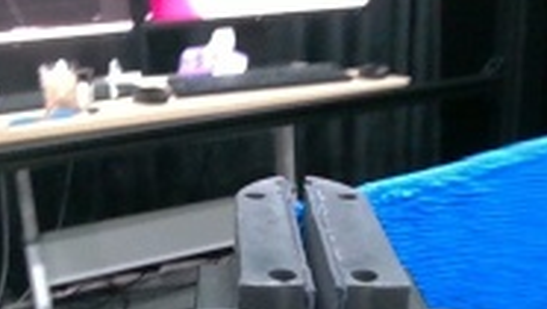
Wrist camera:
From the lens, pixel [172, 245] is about 1810 millimeters away.
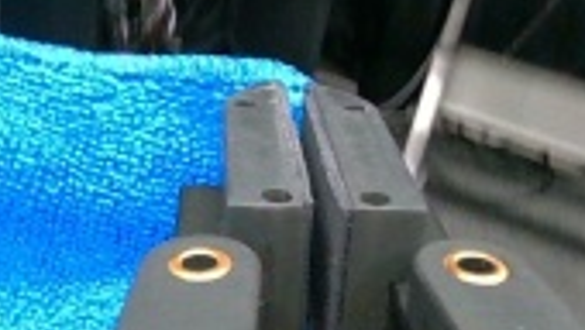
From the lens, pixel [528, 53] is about 1749 millimeters away.
